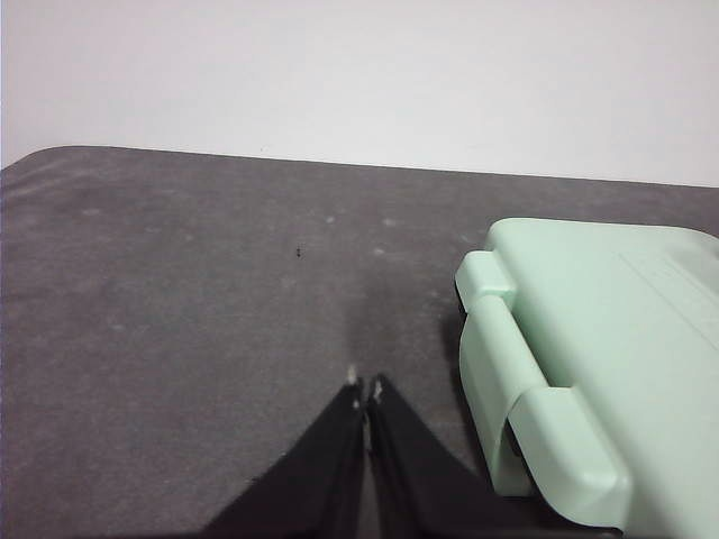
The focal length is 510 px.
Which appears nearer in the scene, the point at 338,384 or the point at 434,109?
the point at 338,384

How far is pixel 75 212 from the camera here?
49.7cm

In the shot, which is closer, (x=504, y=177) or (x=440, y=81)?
(x=440, y=81)

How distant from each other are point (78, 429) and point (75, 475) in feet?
0.10

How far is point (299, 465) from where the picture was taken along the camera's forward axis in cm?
8.1

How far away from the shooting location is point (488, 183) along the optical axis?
2.256ft

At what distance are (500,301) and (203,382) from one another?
0.594 ft

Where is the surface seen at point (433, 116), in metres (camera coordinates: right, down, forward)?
(0.088, -0.208, 0.689)

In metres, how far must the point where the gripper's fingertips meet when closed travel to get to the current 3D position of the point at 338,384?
0.20

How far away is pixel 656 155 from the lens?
736 millimetres

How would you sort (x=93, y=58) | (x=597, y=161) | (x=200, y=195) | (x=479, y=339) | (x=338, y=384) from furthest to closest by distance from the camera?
(x=597, y=161)
(x=93, y=58)
(x=200, y=195)
(x=338, y=384)
(x=479, y=339)

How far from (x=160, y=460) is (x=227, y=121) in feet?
1.70

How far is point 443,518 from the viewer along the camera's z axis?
2.66 inches

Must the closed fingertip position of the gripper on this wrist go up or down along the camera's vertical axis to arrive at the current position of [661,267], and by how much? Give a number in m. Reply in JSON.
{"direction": "up", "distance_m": 0.031}

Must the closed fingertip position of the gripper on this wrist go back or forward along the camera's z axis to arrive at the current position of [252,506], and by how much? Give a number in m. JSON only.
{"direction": "back", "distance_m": 0.052}

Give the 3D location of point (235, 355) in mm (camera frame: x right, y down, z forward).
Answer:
(-86, 56, 333)

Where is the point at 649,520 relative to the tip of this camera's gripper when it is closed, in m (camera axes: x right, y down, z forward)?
(0.090, 0.051, 0.041)

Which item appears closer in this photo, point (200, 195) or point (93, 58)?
point (200, 195)

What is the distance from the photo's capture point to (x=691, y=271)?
11.79 inches

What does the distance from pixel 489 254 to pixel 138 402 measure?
0.733ft

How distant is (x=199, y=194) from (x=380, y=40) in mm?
295

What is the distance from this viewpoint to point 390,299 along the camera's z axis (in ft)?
1.35

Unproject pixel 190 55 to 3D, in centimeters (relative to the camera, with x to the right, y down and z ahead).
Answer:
(-21.9, -26.5, 63.3)

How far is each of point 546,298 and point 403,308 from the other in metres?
0.15

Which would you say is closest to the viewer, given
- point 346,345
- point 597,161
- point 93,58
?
point 346,345

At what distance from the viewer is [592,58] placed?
0.66m

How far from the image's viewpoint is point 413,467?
0.261ft
